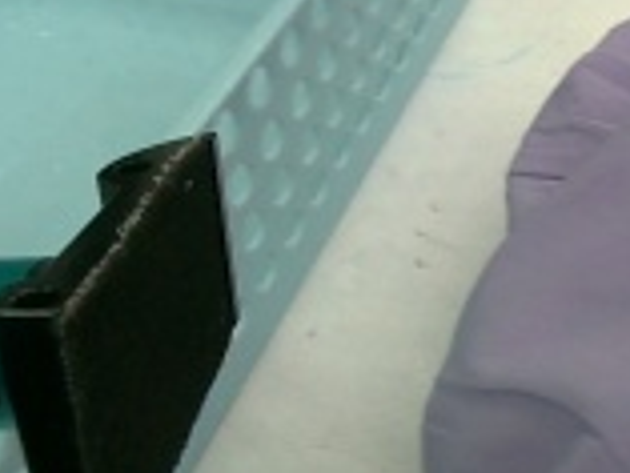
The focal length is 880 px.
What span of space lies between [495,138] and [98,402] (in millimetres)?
210

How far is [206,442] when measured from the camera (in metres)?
0.22

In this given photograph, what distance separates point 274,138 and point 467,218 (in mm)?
73

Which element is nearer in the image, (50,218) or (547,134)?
(547,134)

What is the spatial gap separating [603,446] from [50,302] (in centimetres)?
8.4

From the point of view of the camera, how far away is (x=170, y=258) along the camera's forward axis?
3.76 inches

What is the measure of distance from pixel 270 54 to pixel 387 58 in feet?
0.26

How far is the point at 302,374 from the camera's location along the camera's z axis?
8.91 inches

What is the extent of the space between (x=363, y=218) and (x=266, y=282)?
4.7 cm

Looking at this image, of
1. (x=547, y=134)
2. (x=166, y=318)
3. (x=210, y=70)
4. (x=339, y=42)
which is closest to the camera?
(x=166, y=318)

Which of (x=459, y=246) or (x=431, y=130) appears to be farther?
(x=431, y=130)

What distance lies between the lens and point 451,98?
288 mm

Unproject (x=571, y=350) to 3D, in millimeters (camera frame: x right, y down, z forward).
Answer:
(43, 19, 140)

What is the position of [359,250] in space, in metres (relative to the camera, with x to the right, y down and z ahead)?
(0.013, 0.004, 0.251)

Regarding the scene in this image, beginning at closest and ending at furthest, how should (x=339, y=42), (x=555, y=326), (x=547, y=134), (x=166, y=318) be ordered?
(x=166, y=318) → (x=555, y=326) → (x=547, y=134) → (x=339, y=42)

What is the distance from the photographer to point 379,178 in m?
0.27

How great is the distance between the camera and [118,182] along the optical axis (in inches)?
3.89

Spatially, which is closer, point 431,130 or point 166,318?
point 166,318

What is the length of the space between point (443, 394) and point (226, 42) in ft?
0.68

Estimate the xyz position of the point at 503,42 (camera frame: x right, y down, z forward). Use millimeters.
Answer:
(67, -69, 304)

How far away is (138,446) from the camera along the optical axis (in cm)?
8.8

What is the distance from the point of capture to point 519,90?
0.936 ft

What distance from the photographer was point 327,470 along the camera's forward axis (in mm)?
207
